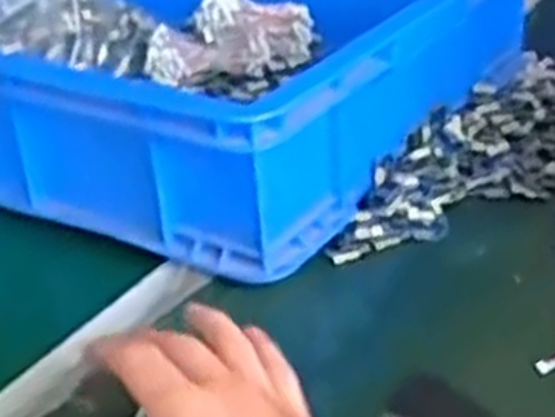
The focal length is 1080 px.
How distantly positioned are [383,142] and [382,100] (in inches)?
1.67

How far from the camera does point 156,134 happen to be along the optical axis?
0.654 meters

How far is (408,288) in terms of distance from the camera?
66.9 cm

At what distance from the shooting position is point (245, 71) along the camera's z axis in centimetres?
95.1

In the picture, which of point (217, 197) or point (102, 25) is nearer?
point (217, 197)

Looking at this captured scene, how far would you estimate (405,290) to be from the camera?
2.190ft

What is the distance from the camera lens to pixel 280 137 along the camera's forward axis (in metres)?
0.621

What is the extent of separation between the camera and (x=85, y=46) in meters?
0.885

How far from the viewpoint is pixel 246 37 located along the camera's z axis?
944mm

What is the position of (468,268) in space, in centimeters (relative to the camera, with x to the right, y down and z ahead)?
(12.1, 3.8, 68.5)

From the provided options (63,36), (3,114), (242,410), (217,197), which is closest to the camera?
(242,410)

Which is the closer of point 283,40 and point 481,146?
point 481,146

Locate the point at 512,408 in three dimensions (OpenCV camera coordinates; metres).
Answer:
(0.126, 0.107, 0.577)

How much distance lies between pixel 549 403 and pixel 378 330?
0.360ft

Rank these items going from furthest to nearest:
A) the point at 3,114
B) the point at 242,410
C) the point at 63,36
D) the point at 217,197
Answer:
the point at 63,36
the point at 3,114
the point at 217,197
the point at 242,410

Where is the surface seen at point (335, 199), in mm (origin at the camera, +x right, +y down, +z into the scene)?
(38, -6, 705)

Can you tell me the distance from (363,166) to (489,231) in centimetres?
9.6

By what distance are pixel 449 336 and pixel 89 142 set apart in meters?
0.257

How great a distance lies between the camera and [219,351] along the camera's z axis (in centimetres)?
50.2

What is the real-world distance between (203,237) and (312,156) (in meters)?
0.084

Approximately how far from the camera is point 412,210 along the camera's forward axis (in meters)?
0.729

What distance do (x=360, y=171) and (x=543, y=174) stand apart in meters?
0.142

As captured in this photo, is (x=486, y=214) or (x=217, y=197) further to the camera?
(x=486, y=214)
